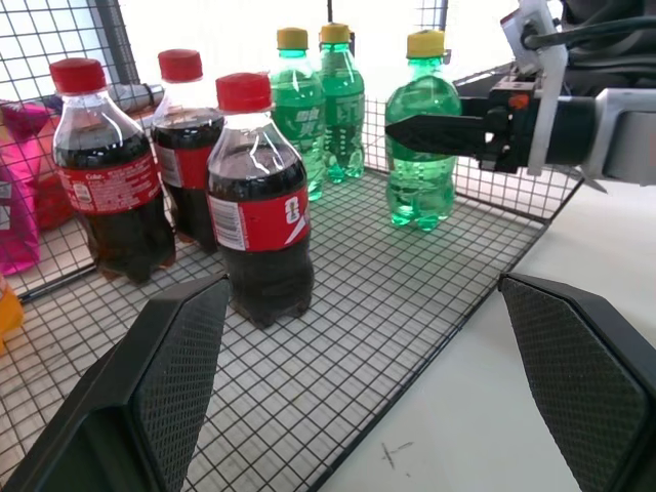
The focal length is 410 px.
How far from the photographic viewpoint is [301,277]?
26.8cm

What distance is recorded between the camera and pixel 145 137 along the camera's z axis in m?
0.274

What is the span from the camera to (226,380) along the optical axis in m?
0.242

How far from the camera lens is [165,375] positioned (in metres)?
0.067

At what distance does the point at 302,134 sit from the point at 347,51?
0.109 meters

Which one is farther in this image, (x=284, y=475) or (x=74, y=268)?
(x=74, y=268)

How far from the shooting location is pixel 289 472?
0.196 metres

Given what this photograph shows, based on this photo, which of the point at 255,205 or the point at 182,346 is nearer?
the point at 182,346

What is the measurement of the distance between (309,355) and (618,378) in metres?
0.209

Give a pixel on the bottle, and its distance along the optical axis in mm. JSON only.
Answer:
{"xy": [418, 181], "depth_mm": 339}

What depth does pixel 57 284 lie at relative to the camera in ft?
1.044

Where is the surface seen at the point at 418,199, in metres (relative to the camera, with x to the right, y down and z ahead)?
(0.079, -0.042, 0.350)

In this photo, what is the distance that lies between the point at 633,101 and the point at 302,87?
0.811ft

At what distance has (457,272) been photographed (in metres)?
0.323

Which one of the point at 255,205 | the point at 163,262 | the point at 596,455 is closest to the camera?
the point at 596,455

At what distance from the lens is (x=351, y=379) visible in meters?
0.240

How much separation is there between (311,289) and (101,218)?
0.152 meters

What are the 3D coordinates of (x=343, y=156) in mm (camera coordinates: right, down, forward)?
(18, -100, 443)
